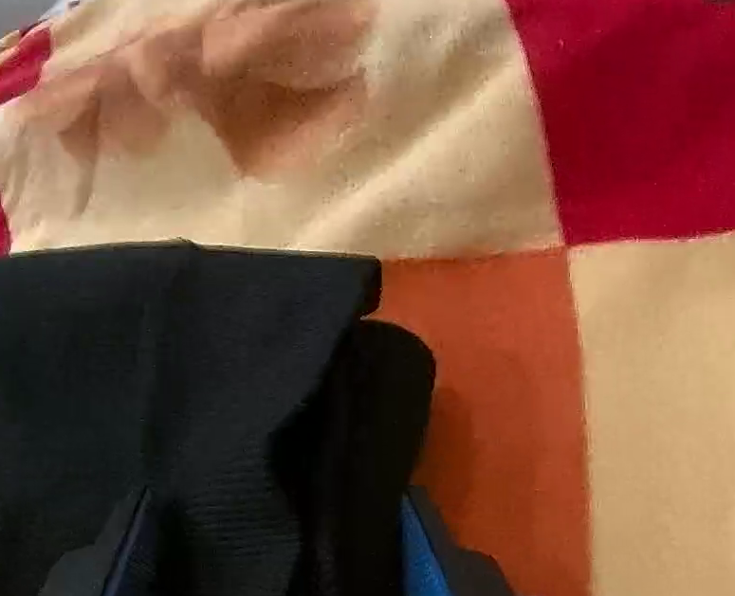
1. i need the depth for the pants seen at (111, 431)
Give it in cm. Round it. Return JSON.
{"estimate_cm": 12}
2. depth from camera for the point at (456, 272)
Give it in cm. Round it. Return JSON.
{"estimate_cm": 17}
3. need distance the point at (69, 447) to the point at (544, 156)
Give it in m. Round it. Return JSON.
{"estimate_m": 0.15}
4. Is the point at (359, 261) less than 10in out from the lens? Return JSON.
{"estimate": true}
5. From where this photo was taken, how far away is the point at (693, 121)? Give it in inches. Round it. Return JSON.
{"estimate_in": 6}
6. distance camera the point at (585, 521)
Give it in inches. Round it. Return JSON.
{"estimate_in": 5}
